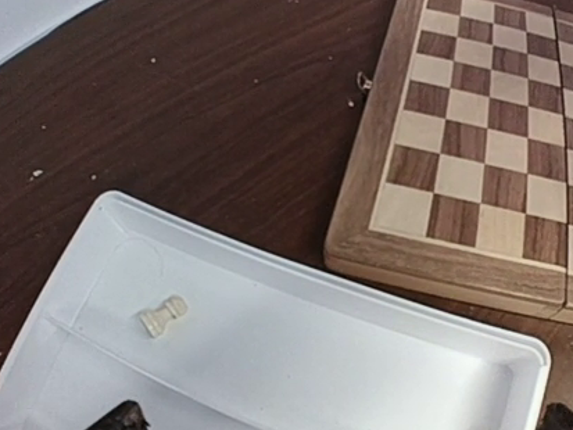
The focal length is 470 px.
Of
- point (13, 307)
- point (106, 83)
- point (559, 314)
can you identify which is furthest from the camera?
point (106, 83)

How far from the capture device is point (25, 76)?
15.58 inches

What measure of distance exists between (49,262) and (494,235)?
29.0cm

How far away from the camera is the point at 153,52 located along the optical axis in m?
0.39

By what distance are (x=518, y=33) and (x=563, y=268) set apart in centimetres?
21.1

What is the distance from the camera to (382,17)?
1.282 ft

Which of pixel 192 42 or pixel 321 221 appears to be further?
pixel 192 42

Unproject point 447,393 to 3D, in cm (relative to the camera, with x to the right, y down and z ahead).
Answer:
(8.6, 9.9, 23.4)

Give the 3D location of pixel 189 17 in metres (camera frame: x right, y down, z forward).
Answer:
(-0.095, -0.185, 0.411)

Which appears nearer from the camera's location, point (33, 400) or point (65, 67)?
point (33, 400)

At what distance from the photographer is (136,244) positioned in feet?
0.96

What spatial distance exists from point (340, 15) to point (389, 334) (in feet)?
0.94

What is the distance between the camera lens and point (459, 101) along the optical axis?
30.4cm

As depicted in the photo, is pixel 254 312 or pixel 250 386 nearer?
pixel 250 386

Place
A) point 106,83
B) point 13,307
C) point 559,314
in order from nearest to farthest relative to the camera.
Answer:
point 559,314
point 13,307
point 106,83

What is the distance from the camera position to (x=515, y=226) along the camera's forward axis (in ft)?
0.83

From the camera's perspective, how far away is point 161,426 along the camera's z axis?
23.9 centimetres

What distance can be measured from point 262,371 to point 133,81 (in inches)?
10.28

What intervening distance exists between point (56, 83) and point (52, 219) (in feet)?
0.48

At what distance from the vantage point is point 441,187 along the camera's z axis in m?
0.27

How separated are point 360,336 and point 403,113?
15.0 cm

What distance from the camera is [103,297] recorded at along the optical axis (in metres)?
0.28

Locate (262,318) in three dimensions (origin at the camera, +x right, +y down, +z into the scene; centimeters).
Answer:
(-1.4, 5.9, 26.5)
